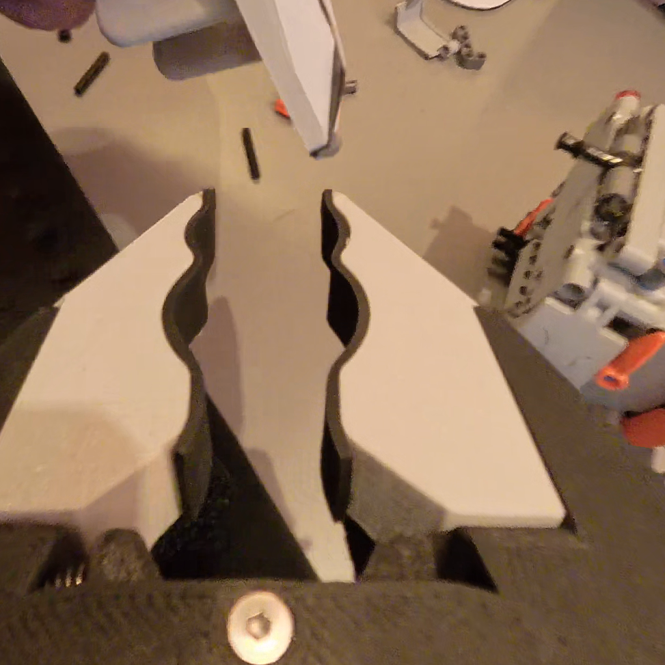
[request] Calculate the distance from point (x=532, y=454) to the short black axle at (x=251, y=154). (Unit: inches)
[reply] Straight line: 8.7 in.
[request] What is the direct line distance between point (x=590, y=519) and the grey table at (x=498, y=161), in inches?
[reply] About 10.5 in.
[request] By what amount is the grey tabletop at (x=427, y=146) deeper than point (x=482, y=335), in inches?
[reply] That's about 8.0 in.
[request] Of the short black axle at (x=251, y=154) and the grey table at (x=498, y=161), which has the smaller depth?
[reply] It's the short black axle.
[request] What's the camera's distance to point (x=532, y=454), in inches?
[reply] Somewhere near 3.0 in.
